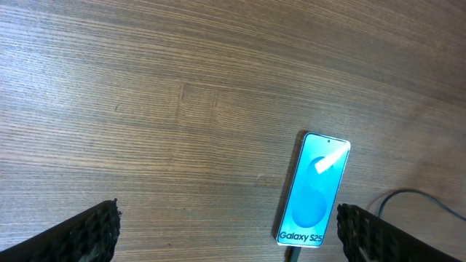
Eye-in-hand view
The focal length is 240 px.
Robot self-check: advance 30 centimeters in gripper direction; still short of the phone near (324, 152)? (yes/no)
no
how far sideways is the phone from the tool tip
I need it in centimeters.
right 11.4 centimeters
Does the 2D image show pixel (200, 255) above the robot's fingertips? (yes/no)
no
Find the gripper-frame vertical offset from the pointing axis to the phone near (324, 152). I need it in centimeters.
down 8.1 centimeters
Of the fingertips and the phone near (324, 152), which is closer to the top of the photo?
the phone near (324, 152)
